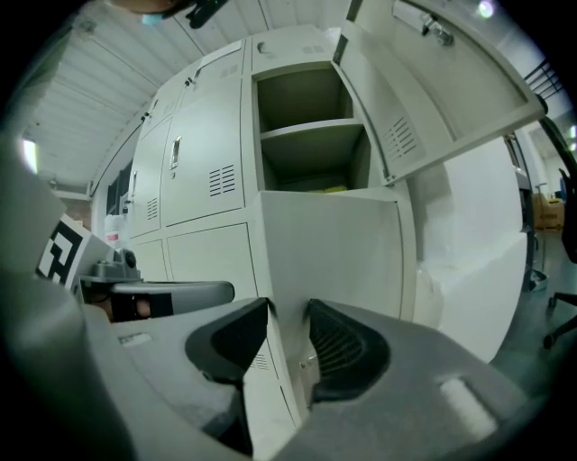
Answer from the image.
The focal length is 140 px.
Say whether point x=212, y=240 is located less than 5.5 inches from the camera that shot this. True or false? false
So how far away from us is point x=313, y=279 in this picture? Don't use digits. five inches
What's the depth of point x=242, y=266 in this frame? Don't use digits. ten inches
